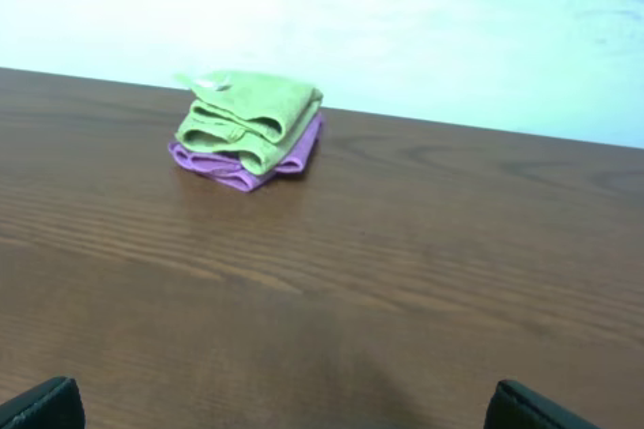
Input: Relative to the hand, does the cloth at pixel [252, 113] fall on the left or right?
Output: From what I can see, left.
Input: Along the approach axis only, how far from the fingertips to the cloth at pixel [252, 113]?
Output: Roughly 350 millimeters.
